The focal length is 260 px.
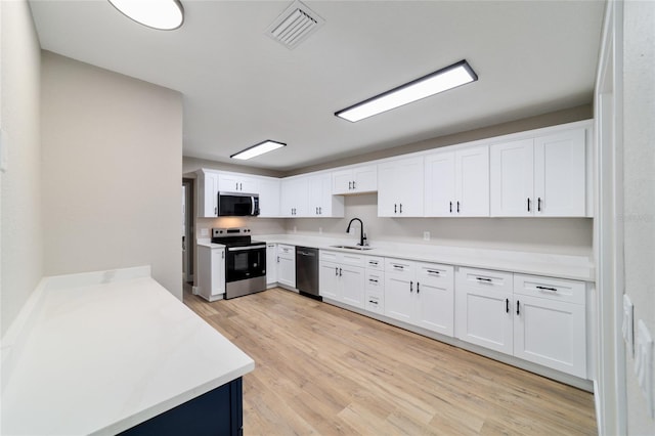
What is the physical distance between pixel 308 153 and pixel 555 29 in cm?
343

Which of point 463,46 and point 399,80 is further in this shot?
point 399,80

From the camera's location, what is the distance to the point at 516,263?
9.40ft

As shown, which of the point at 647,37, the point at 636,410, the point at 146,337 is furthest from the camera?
the point at 146,337

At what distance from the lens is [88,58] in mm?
1878

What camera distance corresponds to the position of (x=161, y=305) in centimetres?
144

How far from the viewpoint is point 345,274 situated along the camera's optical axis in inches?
157

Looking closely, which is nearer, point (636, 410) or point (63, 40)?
point (636, 410)

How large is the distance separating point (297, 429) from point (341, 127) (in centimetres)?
301

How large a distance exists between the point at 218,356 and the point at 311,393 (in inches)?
59.5

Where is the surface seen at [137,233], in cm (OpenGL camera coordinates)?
(-154, -13, -211)

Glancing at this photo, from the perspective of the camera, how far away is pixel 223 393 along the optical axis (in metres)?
0.87

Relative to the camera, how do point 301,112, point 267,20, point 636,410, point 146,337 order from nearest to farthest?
1. point 636,410
2. point 146,337
3. point 267,20
4. point 301,112

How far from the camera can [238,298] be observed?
4.51 m

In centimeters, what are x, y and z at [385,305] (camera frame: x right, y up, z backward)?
(76, -116, -345)

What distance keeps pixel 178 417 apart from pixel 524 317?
9.09 ft

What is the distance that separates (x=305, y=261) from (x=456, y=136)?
304cm

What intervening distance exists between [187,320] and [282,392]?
1.32 m

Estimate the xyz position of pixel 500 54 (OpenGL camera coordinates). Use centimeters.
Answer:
(121, 114, -182)

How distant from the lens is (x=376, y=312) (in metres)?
3.56

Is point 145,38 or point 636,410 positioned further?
point 145,38

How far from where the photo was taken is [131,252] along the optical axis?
2088 millimetres

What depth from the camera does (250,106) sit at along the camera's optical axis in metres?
2.69
